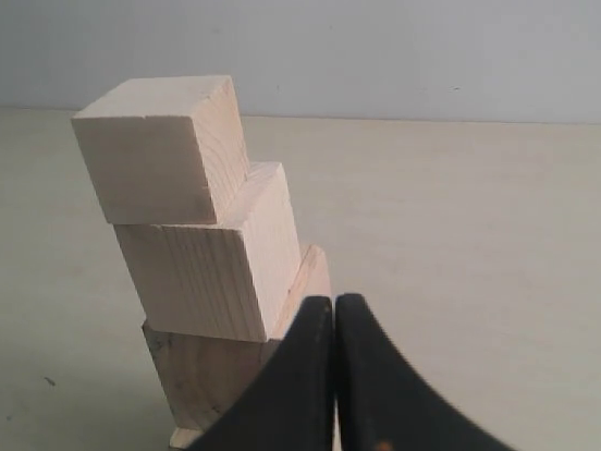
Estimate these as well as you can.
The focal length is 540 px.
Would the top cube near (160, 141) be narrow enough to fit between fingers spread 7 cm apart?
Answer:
Yes.
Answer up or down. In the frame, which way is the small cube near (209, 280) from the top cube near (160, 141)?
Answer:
down
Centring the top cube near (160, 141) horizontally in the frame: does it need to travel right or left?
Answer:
right
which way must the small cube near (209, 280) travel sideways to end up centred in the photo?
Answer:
right
